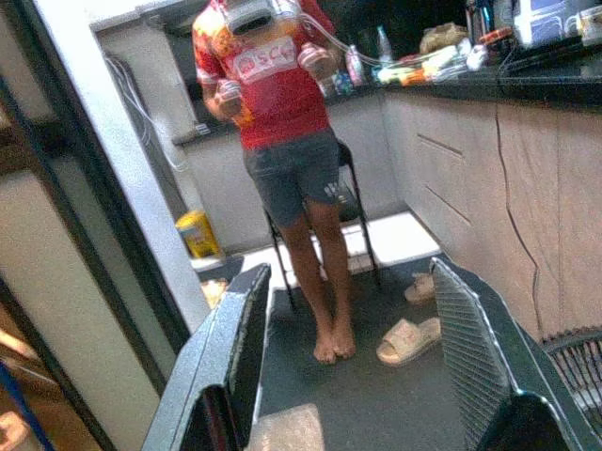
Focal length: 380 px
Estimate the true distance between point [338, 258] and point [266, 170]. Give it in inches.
approx. 16.0 inches
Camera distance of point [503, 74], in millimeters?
approx. 865 millimeters
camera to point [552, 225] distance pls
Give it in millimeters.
approx. 834 millimeters
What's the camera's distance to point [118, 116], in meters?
approx. 1.010 meters
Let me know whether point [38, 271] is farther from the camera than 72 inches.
no
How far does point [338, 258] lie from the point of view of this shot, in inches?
approx. 54.6 inches
